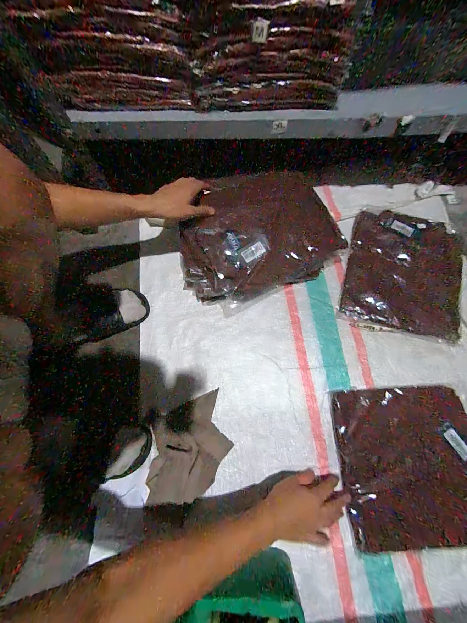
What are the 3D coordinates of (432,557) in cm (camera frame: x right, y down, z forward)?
(34.0, 42.2, 41.1)

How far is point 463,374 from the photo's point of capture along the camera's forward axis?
0.523 metres

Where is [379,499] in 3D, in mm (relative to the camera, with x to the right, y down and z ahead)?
(262, 336, 429)

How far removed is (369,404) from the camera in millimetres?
493

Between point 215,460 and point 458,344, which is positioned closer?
point 215,460

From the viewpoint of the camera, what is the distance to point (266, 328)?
0.548m

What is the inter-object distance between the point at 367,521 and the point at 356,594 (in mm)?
104

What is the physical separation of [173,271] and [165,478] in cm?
43.3

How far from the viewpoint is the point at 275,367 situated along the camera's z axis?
1.711 feet

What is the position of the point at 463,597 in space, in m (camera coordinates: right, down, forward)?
(0.381, 0.475, 0.400)

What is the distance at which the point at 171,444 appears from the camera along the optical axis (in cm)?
45.5

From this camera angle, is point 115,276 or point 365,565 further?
point 115,276

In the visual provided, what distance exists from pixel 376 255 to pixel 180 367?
0.540 m

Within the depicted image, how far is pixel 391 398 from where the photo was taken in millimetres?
498

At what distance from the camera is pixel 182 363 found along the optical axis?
20.62 inches

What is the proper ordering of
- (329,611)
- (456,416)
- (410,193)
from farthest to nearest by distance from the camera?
(410,193), (456,416), (329,611)

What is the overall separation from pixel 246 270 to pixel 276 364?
217 mm

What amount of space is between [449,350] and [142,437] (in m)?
0.678

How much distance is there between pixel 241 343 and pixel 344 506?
34.9cm

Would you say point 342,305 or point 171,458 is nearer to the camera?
point 171,458

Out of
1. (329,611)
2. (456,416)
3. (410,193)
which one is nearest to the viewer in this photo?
(329,611)

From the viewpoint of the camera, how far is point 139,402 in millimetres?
485

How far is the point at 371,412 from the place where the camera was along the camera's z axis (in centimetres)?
48.5
